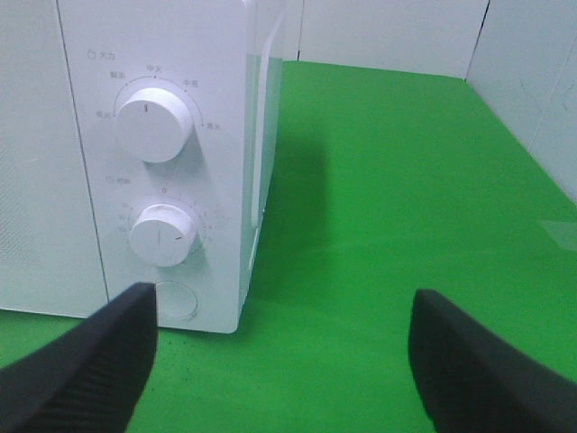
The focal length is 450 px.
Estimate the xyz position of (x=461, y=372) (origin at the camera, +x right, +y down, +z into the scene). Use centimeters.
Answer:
(4.1, 4.1, 10.8)

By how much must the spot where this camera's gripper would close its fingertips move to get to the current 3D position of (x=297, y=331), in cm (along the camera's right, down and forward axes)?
(0.3, 6.5, 24.4)

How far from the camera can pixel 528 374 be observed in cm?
8.2

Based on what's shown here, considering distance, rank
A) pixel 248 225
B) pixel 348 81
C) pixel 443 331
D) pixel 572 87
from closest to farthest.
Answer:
pixel 443 331 < pixel 248 225 < pixel 572 87 < pixel 348 81

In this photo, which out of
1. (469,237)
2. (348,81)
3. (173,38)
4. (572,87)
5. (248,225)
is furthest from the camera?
(348,81)

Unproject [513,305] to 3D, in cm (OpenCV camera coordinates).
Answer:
(20.3, 9.5, 41.1)

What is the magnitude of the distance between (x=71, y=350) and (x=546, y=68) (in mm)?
787

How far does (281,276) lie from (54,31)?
26.6cm

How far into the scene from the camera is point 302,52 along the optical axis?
0.988 m

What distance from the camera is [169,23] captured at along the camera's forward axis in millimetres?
224

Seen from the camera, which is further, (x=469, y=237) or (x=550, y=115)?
(x=550, y=115)

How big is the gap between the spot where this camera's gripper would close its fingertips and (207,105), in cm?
16.5

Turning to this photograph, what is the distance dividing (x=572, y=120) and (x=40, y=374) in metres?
0.706

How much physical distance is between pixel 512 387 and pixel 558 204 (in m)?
0.578

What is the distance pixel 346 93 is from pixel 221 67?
68.7 cm

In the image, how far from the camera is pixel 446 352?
11.4 centimetres

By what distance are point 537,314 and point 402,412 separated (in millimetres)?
178

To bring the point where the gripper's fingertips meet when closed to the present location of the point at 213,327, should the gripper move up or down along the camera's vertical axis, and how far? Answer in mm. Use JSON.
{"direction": "down", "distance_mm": 54}

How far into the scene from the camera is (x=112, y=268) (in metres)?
0.310

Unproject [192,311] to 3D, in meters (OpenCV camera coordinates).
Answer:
(-0.069, 0.080, 0.324)

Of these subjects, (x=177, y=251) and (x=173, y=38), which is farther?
(x=177, y=251)

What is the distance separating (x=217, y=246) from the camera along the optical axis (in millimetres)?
294

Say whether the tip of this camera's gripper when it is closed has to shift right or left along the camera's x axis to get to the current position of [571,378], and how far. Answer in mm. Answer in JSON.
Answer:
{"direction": "right", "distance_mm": 41}

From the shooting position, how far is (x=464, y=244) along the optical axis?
48.5 centimetres

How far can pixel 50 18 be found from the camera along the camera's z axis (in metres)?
0.228

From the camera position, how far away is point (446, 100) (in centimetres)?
89.7

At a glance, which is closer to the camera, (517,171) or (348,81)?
(517,171)
